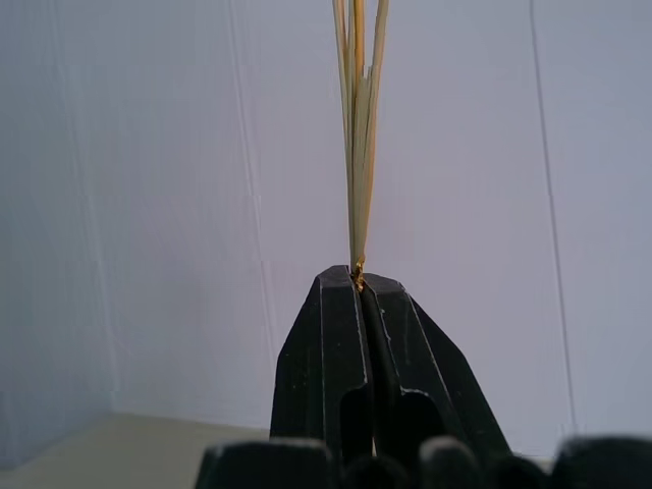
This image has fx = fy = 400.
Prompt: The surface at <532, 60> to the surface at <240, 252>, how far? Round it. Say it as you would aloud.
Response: Fifty-one centimetres

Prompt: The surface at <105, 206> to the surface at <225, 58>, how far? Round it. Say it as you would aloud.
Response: Thirty-eight centimetres

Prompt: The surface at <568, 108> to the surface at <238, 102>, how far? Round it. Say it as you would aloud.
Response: Forty-seven centimetres

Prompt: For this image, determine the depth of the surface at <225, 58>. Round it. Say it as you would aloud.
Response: Sixty-five centimetres

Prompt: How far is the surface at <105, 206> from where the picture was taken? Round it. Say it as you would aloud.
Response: Seventy-nine centimetres

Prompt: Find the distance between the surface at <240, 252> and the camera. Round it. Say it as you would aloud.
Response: Sixty-nine centimetres

